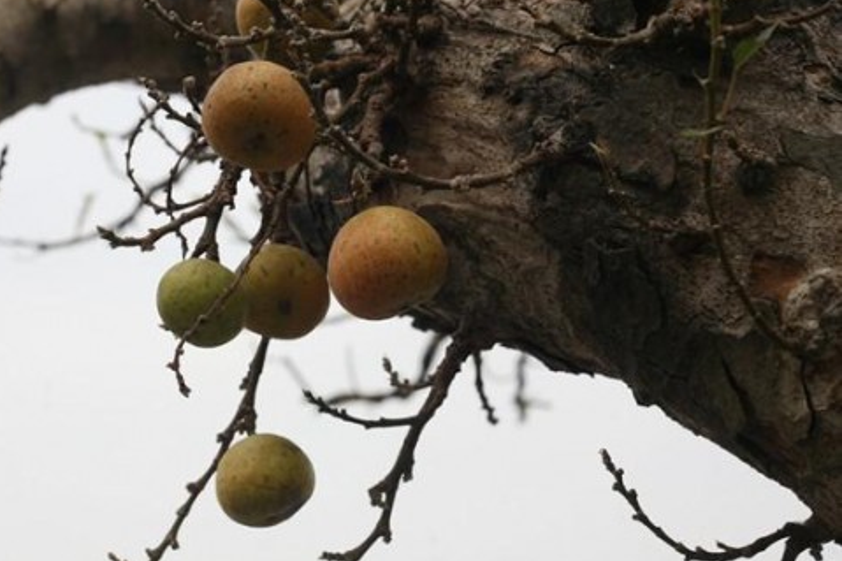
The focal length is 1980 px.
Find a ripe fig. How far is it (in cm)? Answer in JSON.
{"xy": [385, 262], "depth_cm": 61.1}
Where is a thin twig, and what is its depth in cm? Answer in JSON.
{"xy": [725, 551], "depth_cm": 64.2}
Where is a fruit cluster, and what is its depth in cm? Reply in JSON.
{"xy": [283, 271], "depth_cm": 66.5}
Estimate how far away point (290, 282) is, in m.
0.67
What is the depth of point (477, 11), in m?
0.67
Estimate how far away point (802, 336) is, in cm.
56.6
